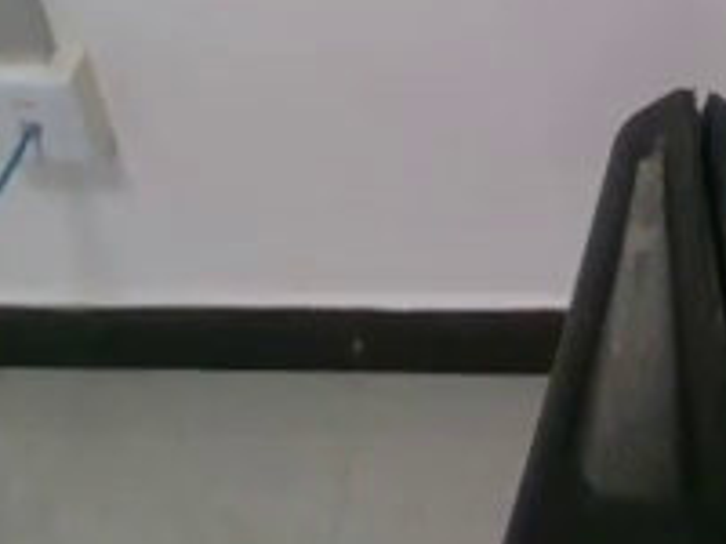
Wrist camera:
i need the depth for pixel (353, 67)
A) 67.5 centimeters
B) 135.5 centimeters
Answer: A) 67.5 centimeters
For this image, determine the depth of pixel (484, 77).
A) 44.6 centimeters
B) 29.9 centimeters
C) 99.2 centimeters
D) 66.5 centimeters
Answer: D) 66.5 centimeters
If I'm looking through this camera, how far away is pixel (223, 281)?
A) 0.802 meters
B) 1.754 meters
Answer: A) 0.802 meters
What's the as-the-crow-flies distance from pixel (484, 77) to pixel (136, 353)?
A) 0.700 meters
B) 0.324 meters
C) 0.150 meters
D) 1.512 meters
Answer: B) 0.324 meters
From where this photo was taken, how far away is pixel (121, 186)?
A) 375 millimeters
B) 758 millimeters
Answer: B) 758 millimeters
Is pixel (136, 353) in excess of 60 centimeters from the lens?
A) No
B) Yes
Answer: B) Yes
